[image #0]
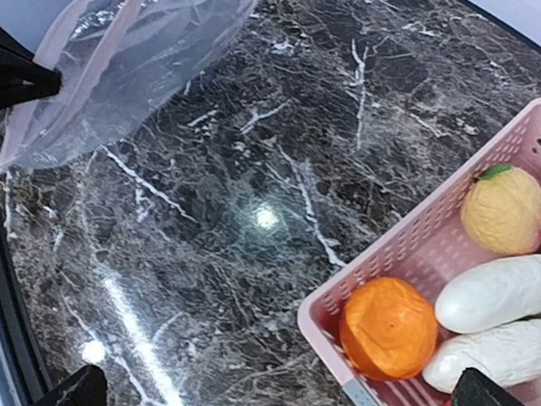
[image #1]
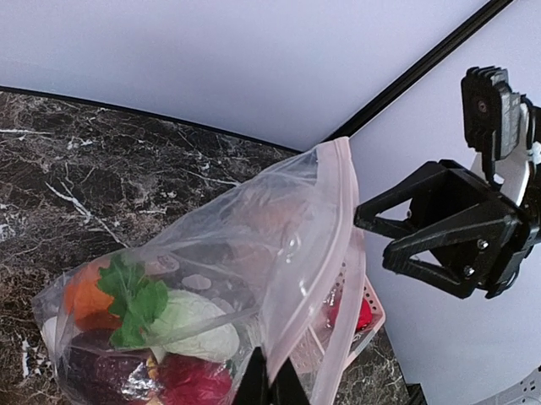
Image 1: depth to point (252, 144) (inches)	26
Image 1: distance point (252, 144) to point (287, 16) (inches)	12
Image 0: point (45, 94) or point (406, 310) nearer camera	point (45, 94)
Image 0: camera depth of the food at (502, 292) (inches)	10
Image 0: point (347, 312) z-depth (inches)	12
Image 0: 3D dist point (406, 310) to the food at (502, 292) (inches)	3
